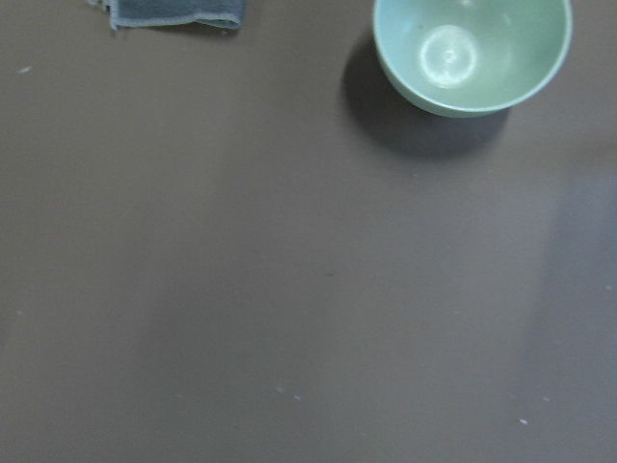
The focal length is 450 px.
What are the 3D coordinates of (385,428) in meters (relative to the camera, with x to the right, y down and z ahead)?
(0.055, 0.146, 0.327)

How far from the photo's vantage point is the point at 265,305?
33.9 cm

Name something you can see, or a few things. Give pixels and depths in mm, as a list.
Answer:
- bowl (471, 53): 357 mm

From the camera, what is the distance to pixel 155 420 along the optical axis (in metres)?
0.330

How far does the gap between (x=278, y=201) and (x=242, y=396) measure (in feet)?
0.492

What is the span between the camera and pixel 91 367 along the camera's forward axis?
334mm

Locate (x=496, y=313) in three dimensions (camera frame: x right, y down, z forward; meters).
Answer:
(0.142, 0.063, 0.338)

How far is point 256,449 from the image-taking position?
32.7 centimetres

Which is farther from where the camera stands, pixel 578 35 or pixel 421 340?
pixel 578 35

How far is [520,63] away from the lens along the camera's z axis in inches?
13.35

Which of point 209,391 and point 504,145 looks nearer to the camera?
point 209,391

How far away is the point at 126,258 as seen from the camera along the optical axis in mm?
344

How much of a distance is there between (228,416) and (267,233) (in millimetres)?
139

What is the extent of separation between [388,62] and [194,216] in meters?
0.185

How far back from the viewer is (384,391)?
33.1 centimetres

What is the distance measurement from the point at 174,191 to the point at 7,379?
18.8cm

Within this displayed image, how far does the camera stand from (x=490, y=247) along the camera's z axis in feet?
1.128
